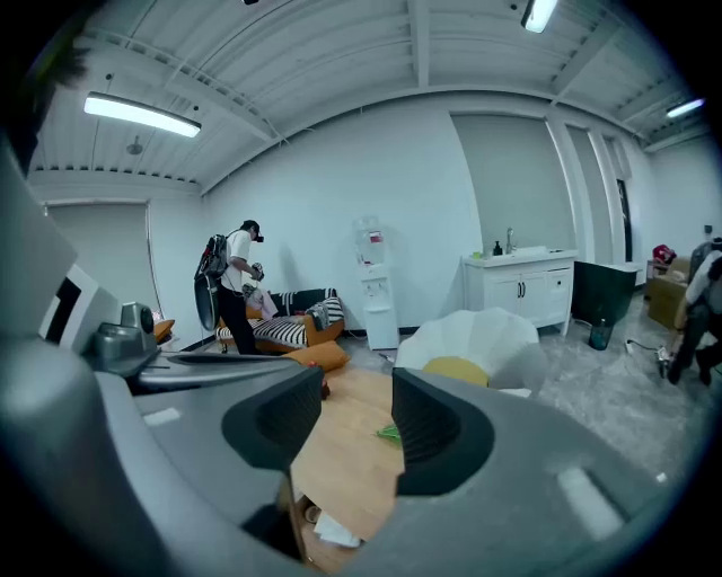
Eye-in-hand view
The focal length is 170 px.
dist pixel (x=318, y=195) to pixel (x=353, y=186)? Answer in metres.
About 0.418 metres, straight-line.
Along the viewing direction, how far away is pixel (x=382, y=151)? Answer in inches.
The camera is 59.7 inches from pixel (x=382, y=151).
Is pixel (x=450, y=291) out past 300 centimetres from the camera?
no
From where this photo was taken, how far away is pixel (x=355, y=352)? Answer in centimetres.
Approximately 165.5 centimetres.
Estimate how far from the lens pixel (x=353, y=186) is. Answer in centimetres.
Depth: 167.3 centimetres.
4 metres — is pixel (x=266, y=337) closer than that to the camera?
yes
